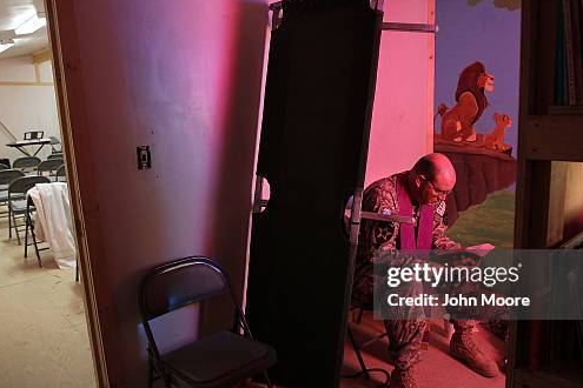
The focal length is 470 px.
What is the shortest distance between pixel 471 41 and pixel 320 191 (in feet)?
5.94

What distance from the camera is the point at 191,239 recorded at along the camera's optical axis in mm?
2308

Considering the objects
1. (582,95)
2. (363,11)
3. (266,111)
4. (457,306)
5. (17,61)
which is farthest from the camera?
(17,61)

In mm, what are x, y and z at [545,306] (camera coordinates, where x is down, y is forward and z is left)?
(272, 1109, -616)

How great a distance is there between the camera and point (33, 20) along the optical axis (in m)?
6.15

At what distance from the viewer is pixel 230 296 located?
2506 millimetres

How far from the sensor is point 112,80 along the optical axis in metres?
1.96

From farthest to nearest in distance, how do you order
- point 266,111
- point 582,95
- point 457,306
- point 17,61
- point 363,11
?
point 17,61
point 457,306
point 266,111
point 363,11
point 582,95

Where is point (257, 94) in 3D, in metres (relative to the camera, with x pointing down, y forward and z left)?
(-0.51, 2.42, 0.17)

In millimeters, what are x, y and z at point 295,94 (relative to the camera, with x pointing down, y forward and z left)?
(-465, 2207, -18)

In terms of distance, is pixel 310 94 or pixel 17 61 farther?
pixel 17 61

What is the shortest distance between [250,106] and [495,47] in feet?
5.58

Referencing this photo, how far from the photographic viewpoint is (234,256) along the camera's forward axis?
2490 millimetres

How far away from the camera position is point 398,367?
7.66 feet

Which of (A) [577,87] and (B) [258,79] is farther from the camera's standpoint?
(B) [258,79]

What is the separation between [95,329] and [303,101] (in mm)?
1365

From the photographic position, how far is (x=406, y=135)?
132 inches

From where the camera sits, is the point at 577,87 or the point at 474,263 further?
the point at 474,263

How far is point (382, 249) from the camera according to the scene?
2402 millimetres

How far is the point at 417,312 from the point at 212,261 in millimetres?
1055

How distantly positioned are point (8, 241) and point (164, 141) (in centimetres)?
437

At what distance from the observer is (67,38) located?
182 cm

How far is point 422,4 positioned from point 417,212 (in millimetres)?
1644
